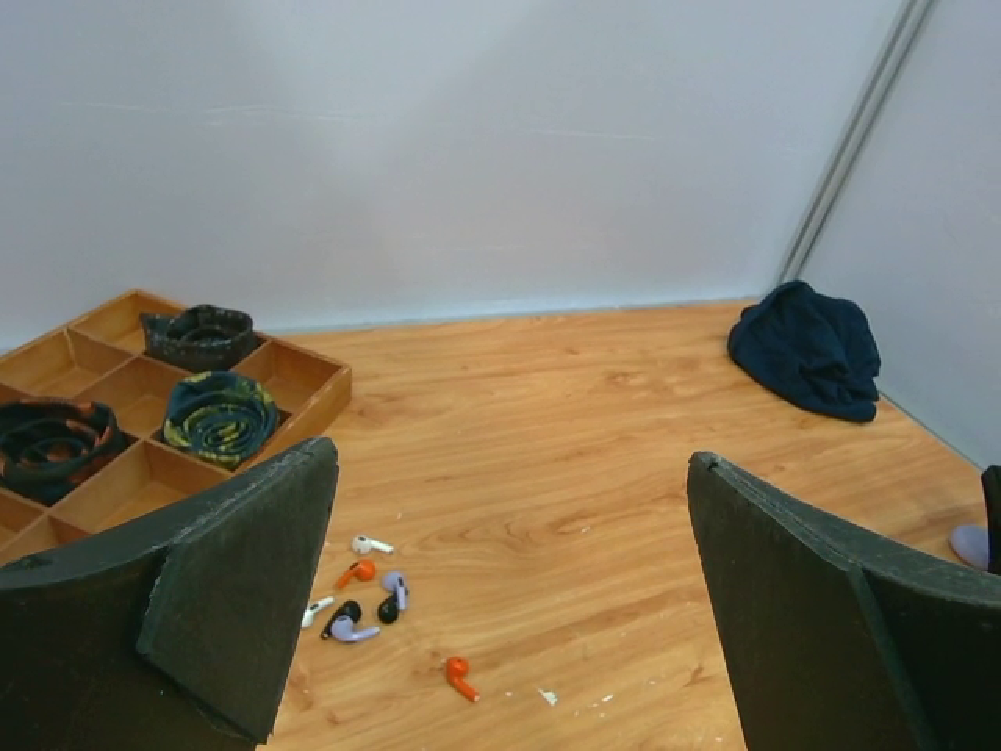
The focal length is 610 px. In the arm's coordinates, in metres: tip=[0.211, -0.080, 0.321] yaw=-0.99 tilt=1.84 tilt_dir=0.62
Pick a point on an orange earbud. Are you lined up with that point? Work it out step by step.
Orange earbud: pixel (457, 668)
Where the gripper would land, going straight down: below the picture
Offset right in the picture ≈ 0.010 m
Offset up in the picture ≈ 0.118 m
Picture right, in the arm's axes = (cos(yaw), sin(yaw)) = (cos(-0.99), sin(-0.99)) = (0.549, -0.836)
Picture up, in the arm's axes = (-sin(yaw), cos(yaw)) = (0.836, 0.549)
Move = offset right · picture right + offset up · picture up = 0.010 · (0.549, -0.836) + 0.118 · (0.836, 0.549) = (0.104, 0.056) m
Target = tip + move = (0.211, -0.080) + (0.104, 0.056) = (0.315, -0.024) m
Length of the move = √(0.104² + 0.056²) = 0.118 m
Lined up (within 0.02 m)? 0.118 ≥ 0.02, so no
